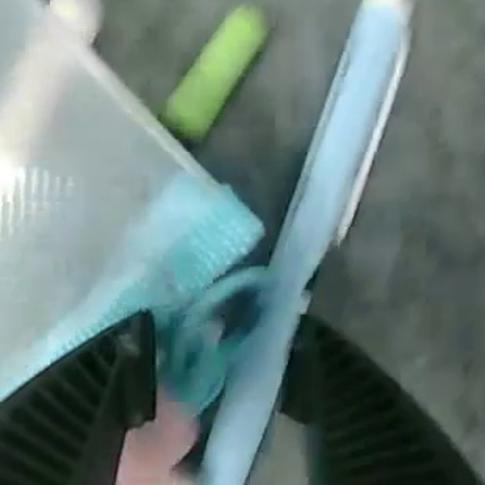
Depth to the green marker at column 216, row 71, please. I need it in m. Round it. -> 0.14 meters
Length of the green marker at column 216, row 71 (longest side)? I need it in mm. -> 32 millimeters
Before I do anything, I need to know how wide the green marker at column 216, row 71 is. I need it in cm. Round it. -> 1 centimeter
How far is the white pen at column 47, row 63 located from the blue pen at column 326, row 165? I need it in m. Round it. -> 0.06 meters
